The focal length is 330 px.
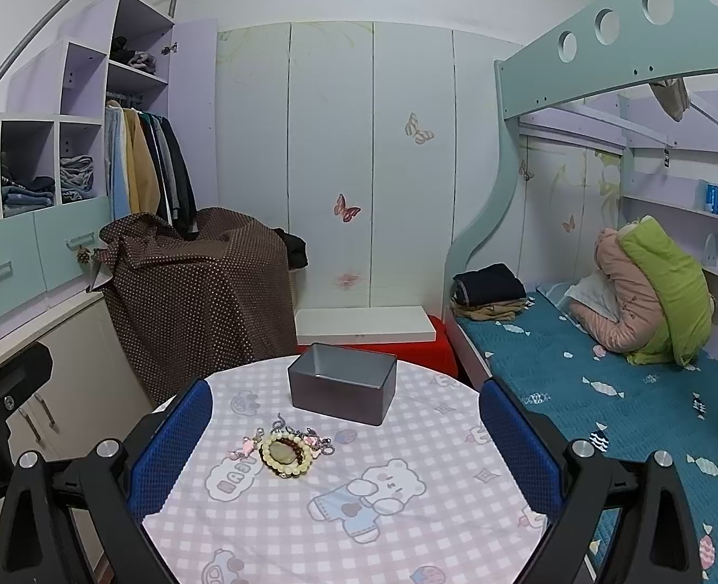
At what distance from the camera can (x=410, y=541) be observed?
0.263 meters

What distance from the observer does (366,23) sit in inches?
47.44

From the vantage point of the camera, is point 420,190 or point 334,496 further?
point 420,190

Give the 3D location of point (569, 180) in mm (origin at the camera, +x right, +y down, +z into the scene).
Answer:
(1142, -593, 1450)

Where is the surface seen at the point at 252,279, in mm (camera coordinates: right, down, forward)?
(-325, -36, 978)

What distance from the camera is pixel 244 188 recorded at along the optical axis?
1460 mm

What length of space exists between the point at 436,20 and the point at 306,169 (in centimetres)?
103.2

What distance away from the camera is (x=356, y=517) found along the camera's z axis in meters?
0.297

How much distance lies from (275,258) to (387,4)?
4.484ft

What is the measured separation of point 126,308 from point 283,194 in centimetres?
89.3

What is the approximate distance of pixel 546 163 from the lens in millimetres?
1428

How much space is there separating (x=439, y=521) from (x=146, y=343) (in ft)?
3.298

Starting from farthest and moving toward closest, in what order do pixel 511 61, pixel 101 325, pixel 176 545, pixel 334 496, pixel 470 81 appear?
1. pixel 470 81
2. pixel 511 61
3. pixel 101 325
4. pixel 334 496
5. pixel 176 545

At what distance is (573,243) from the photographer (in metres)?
1.559

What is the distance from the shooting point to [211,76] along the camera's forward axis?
1.212 m

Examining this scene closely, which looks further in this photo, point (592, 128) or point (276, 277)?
point (592, 128)

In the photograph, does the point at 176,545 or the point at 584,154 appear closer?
the point at 176,545

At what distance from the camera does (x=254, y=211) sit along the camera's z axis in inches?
59.13

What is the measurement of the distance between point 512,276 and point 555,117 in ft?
2.885

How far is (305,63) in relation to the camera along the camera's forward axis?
4.172 ft

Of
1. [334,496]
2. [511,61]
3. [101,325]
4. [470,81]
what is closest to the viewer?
[334,496]

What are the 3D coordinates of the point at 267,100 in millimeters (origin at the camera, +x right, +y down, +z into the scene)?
(-422, -897, 1325)

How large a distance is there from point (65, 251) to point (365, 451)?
3.291 ft
